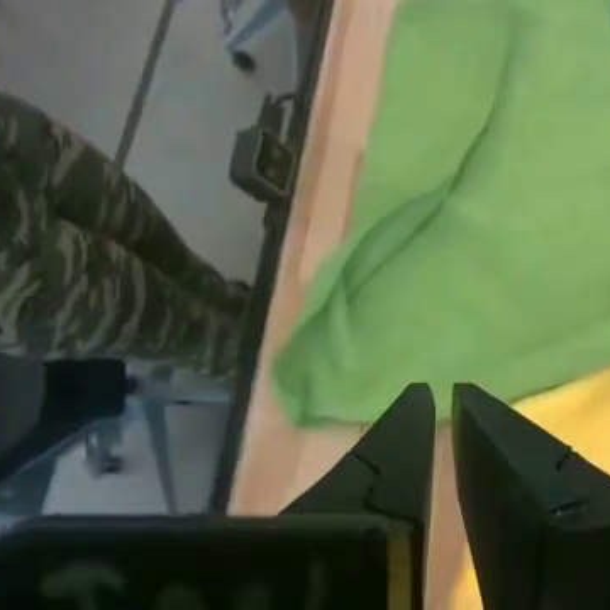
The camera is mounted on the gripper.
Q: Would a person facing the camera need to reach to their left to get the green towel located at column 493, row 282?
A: Yes.
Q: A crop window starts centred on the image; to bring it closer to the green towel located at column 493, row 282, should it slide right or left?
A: Right.
